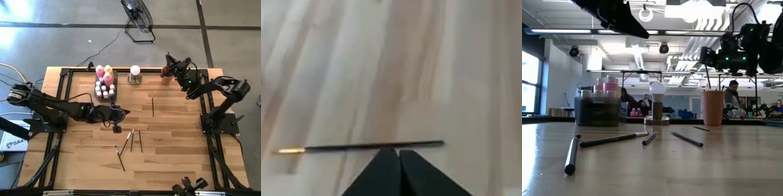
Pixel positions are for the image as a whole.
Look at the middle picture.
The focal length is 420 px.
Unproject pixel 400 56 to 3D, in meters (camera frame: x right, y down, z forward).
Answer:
(0.008, -0.043, 0.437)

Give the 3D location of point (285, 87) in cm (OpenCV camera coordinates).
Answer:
(-11.9, -1.1, 46.2)

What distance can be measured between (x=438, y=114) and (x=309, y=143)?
124 mm

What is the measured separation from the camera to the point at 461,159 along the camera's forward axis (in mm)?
339

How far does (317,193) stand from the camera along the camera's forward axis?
35.7 cm

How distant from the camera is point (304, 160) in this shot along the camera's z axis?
1.267 ft

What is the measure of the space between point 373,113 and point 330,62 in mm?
100

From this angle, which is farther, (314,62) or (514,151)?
(314,62)

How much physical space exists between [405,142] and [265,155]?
142 millimetres

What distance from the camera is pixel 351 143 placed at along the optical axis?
38.3 centimetres

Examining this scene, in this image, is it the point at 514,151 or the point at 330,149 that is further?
the point at 330,149

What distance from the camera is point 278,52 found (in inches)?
19.98

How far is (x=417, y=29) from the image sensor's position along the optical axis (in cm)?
45.6

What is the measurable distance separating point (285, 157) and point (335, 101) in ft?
0.25

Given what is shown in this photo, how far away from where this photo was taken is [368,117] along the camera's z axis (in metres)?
0.40

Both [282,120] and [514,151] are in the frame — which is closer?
[514,151]

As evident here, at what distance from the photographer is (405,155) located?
4.04 inches

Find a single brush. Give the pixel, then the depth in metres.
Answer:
[360,147], 0.376 metres
